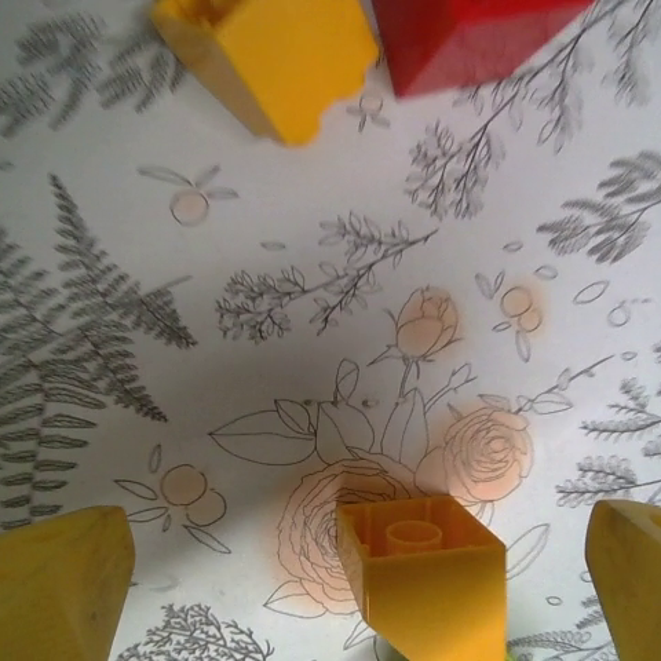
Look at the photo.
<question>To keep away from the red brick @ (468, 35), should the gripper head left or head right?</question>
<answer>Left</answer>
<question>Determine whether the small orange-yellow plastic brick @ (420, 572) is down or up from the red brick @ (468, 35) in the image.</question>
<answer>Down</answer>
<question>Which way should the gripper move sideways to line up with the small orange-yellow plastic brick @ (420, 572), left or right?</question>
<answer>Right</answer>
